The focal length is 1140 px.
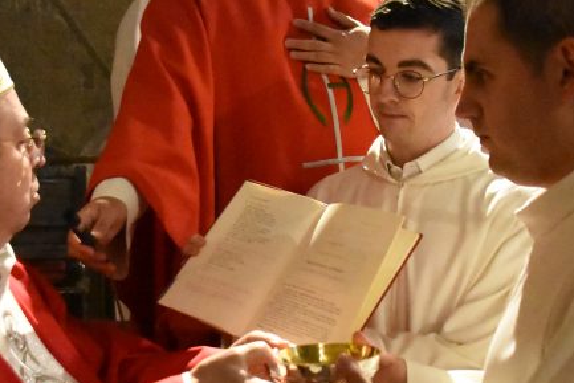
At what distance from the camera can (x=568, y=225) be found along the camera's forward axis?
153 centimetres

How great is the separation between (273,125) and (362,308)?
1107 millimetres

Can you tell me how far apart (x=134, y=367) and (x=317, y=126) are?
3.48 feet

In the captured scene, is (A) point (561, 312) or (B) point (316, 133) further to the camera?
(B) point (316, 133)

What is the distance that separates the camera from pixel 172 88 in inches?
117

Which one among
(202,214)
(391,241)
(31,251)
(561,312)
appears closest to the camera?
(561,312)

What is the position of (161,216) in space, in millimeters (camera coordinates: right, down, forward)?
(-312, 63, 2816)

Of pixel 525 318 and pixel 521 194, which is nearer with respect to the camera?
pixel 525 318

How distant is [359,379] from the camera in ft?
5.68

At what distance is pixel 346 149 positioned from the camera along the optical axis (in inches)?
124

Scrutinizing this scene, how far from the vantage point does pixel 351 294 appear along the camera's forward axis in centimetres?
209

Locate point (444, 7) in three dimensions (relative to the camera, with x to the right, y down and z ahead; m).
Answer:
(0.32, -0.38, 2.36)

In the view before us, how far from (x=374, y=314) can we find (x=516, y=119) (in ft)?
3.26

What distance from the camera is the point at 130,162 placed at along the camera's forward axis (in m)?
2.84

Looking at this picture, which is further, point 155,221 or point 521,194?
point 155,221

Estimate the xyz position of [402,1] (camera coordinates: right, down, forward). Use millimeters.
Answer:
(236, -388, 2355)

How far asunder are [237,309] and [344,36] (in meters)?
1.07

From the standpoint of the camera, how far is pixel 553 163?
1560 millimetres

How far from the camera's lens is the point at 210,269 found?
238 centimetres

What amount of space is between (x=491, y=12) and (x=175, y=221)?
1452mm

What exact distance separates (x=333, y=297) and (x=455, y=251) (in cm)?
43

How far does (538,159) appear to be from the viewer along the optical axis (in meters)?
1.56

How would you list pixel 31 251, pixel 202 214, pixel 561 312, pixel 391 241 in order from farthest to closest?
pixel 31 251
pixel 202 214
pixel 391 241
pixel 561 312
